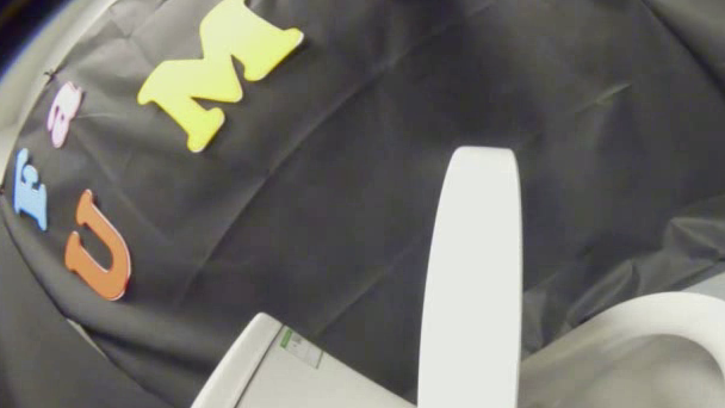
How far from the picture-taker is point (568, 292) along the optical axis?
96.6cm

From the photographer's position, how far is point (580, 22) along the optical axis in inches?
28.30

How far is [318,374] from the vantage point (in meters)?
0.500

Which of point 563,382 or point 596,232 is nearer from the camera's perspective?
point 563,382

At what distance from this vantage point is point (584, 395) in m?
0.353

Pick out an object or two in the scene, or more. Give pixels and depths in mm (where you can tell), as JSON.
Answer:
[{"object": "white toilet lid", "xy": [471, 306]}, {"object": "open bowl", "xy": [642, 401], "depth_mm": 300}]

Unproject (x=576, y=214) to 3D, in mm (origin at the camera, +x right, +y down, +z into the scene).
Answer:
(548, 13, 891)

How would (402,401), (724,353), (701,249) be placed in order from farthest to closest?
(701,249) > (402,401) > (724,353)

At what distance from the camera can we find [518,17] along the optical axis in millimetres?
766

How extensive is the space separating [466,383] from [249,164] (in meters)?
0.919

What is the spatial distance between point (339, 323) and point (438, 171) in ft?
1.863

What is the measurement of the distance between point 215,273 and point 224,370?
70.2cm

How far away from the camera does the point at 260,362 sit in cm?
45.6

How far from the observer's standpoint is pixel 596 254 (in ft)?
2.987

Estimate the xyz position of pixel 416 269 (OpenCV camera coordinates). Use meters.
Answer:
(0.146, 0.200, 1.013)

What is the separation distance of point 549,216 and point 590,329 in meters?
0.604

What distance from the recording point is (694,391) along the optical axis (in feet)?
0.792

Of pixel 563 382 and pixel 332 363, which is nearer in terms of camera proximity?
pixel 563 382
